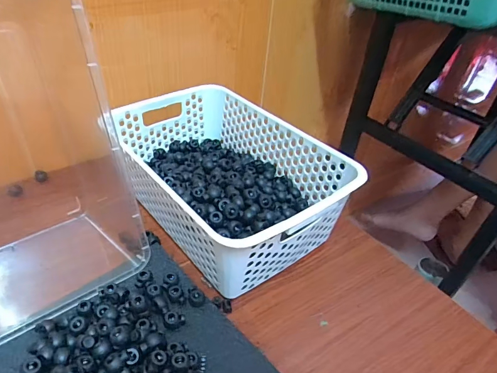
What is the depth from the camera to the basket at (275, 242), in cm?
47.6
